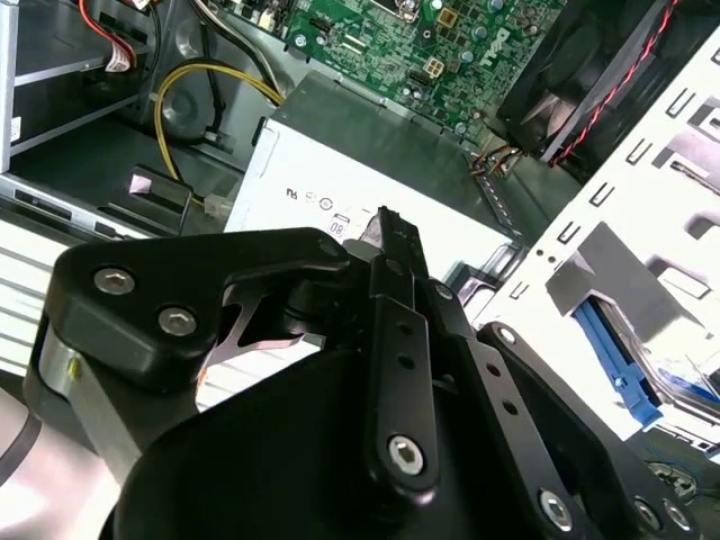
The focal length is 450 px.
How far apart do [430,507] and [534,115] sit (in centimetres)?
23.1

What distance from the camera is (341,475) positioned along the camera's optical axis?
0.067 metres

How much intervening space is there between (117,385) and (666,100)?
0.208m

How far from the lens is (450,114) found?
12.99 inches

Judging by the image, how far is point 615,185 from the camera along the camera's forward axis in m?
0.193

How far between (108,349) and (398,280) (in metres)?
0.071

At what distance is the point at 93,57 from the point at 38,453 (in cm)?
34.0

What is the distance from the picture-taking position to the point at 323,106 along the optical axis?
0.845 ft

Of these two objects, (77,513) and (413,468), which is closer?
(413,468)

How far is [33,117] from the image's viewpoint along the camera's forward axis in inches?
8.84

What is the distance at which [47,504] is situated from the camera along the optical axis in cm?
38.3

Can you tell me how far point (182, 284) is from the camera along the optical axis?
0.083 m

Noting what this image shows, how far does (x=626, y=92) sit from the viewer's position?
0.603 feet

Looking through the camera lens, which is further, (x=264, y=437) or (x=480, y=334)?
(x=480, y=334)

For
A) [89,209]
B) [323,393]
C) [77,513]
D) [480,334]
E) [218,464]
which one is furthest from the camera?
[77,513]

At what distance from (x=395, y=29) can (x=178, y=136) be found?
0.607ft

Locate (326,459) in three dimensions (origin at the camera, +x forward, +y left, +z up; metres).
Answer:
(0.068, 0.005, -0.030)

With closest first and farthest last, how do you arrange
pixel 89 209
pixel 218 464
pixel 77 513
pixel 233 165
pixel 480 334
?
pixel 218 464 → pixel 480 334 → pixel 89 209 → pixel 233 165 → pixel 77 513

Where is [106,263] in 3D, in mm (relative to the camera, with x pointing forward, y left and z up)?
(79, 45, 0)

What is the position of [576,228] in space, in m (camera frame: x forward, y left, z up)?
(0.205, -0.101, 0.017)

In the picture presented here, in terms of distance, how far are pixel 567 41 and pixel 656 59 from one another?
64 millimetres

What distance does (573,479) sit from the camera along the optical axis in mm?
89

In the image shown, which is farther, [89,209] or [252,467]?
[89,209]
